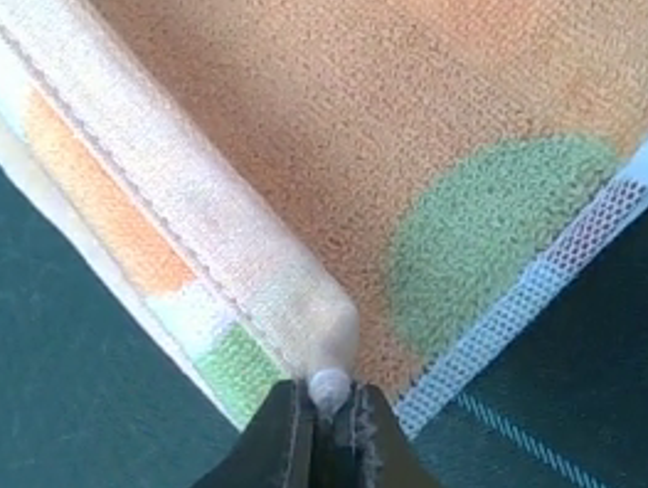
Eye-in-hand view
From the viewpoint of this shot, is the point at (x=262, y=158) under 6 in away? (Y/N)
N.
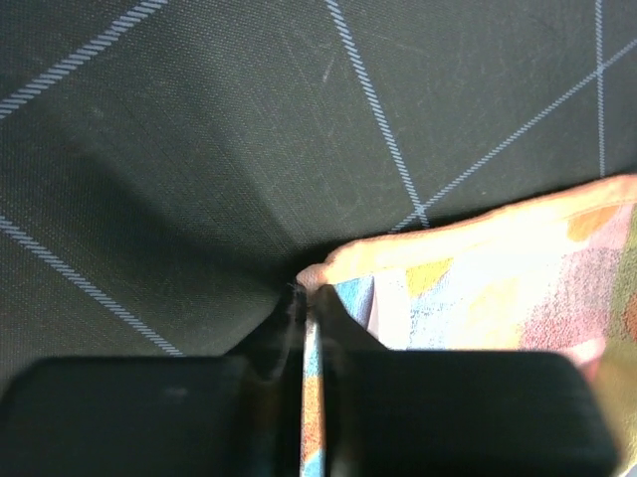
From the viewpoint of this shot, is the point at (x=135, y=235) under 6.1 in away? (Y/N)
Y.
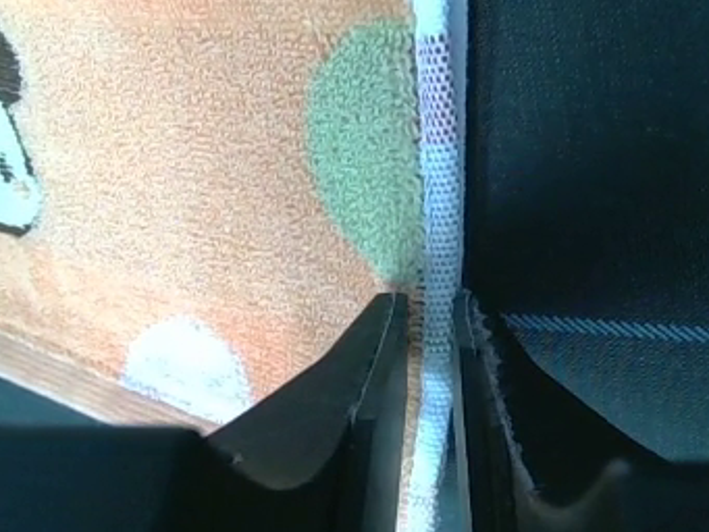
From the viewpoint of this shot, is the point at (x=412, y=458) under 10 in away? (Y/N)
Y.
